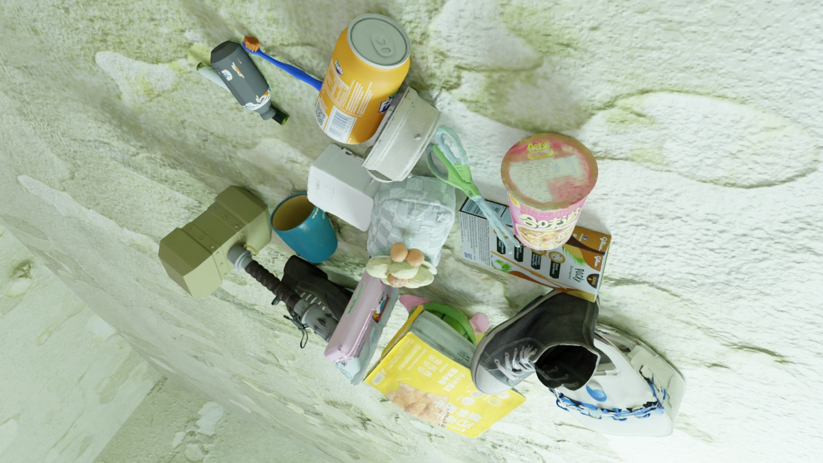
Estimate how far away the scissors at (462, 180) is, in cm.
70.6
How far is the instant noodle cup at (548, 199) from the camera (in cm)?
64.5
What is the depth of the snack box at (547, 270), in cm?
76.4
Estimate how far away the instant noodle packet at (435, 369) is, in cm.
96.3
